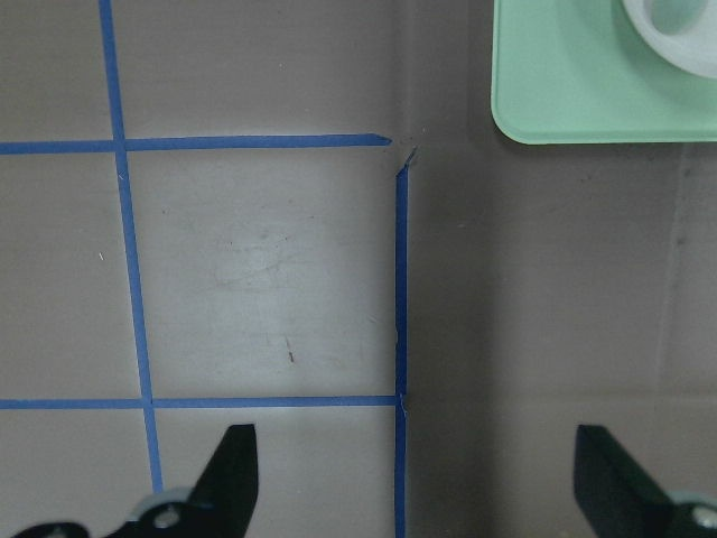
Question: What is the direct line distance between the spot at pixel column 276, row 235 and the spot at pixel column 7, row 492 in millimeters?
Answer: My estimate is 385 millimetres.

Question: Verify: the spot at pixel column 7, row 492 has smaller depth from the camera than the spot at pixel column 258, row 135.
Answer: no

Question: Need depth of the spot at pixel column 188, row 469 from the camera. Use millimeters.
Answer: 516 millimetres.

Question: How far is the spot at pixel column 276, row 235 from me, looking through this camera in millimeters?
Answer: Approximately 465 millimetres.

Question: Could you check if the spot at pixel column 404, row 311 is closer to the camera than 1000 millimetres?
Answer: yes

